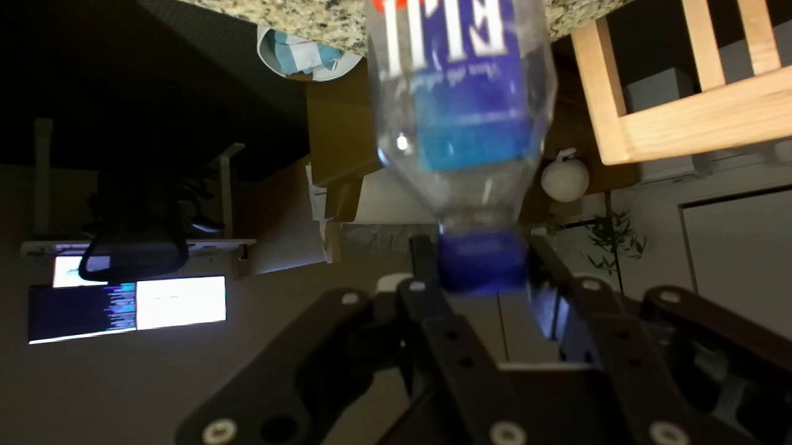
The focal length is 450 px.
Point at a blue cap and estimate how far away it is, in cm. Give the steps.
Pixel: (479, 255)
Endpoints: (481, 231), (484, 293)
Size in the image = √((484 − 481)² + (293 − 231)²) = 62 px
Actual size ≈ 2.2 cm
Distance from the camera = focal length × actual size ÷ size in the image = 450 × 2.2 ÷ 62 = 16.0 cm
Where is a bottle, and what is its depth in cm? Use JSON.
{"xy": [460, 57], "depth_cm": 15.7}
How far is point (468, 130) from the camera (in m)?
0.157
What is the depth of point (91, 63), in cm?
209.8
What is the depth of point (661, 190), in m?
2.876
